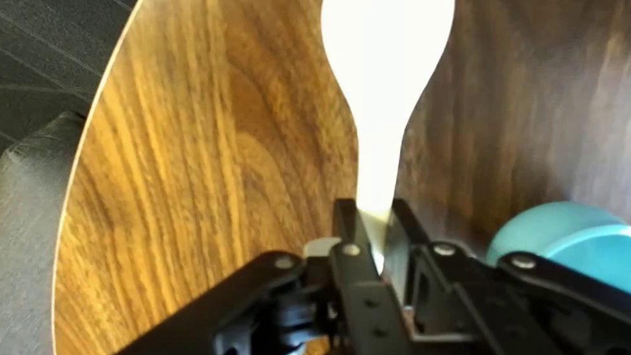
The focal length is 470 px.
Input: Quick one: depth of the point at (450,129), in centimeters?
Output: I'd say 19.3 cm.
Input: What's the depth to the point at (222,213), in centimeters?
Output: Roughly 20.0 cm from the viewpoint.
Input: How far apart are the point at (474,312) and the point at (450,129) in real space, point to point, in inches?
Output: It's about 4.3 in.
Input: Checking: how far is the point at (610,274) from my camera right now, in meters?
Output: Somewhere near 0.205 m.
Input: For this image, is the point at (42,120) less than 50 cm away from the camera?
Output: No
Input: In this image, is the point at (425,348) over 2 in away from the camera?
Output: Yes
